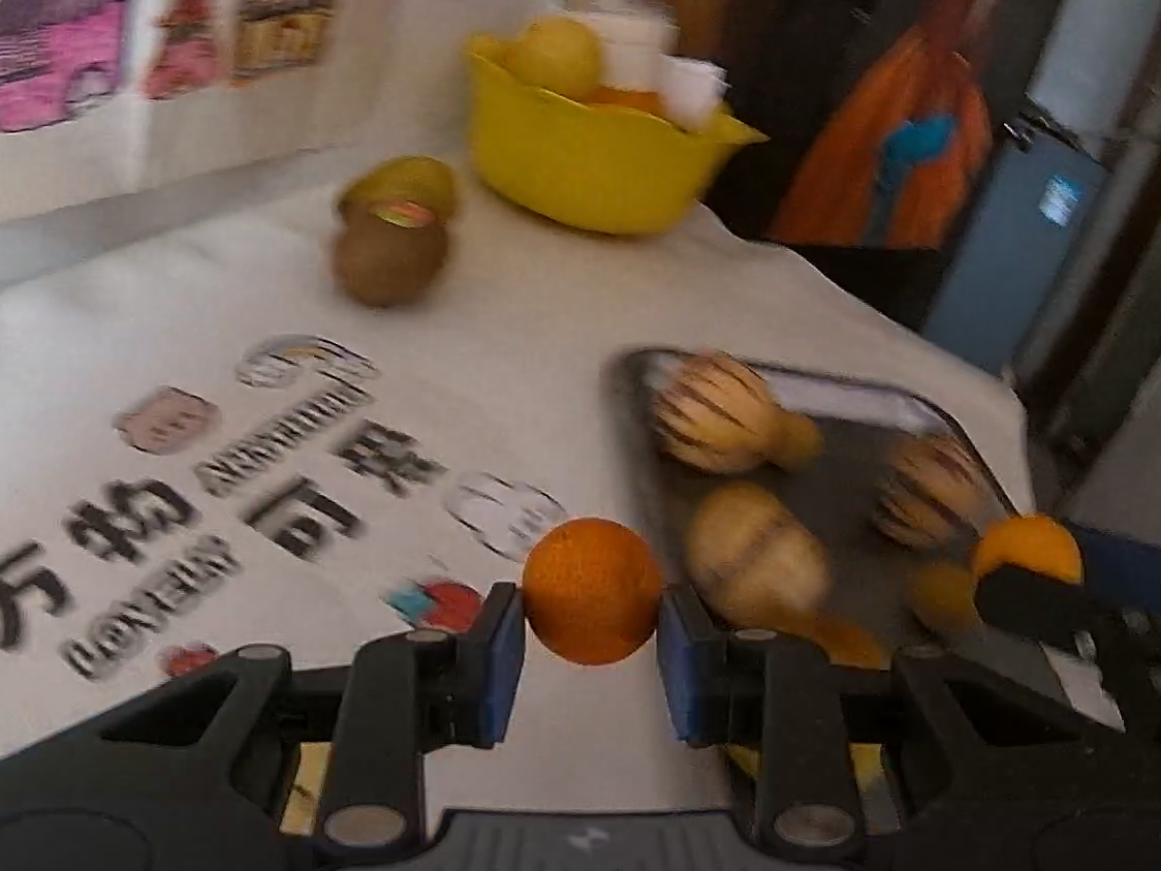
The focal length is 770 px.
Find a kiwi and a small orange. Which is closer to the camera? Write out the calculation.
Kiwi: at (389, 249), depth ≈ 33.6 cm
Small orange: at (591, 580), depth ≈ 14.5 cm
Comparison: 14.5 < 33.6
Closer to the camera: small orange
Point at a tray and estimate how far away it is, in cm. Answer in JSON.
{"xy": [860, 416], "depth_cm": 39.9}
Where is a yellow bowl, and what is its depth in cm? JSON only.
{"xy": [602, 169], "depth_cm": 46.2}
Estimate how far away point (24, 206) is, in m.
0.254
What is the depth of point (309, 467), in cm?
25.8
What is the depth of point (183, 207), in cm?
35.6
